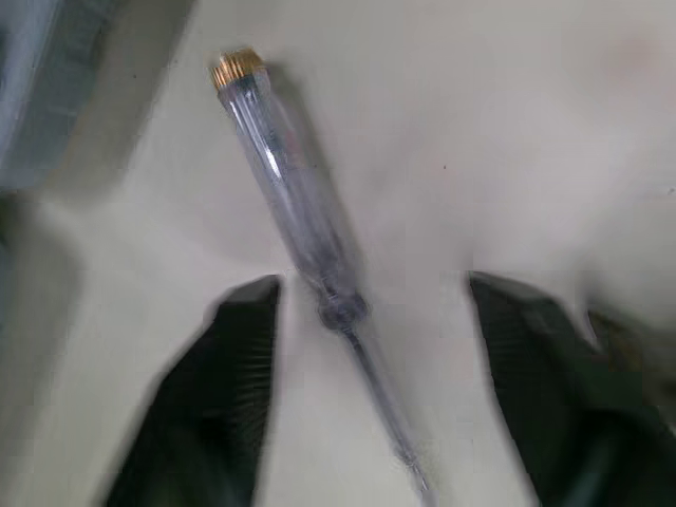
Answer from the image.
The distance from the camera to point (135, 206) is 10.2 centimeters.
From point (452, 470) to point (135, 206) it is 10.0 centimeters.
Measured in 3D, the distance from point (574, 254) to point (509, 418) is 3.9 centimeters.
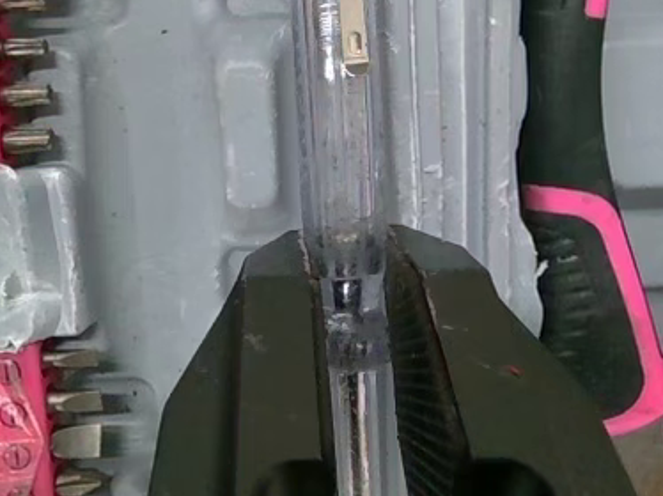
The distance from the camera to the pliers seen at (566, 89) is 11.0 centimeters.
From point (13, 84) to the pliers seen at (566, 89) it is 9.1 centimeters.
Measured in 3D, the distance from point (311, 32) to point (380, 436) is 6.2 centimeters.
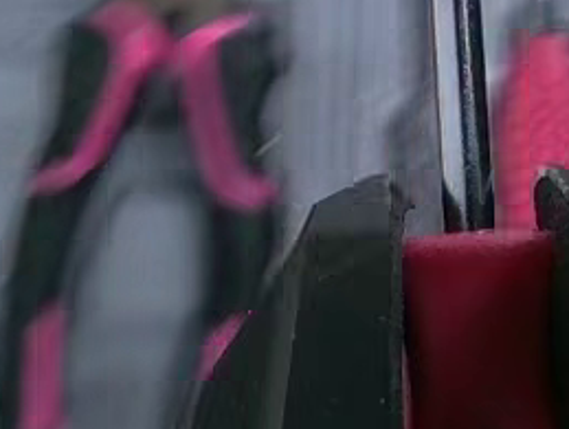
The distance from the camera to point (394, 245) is 7.7 centimeters.
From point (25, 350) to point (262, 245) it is 5.1 centimeters.
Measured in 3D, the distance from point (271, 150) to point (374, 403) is 13.4 centimeters.
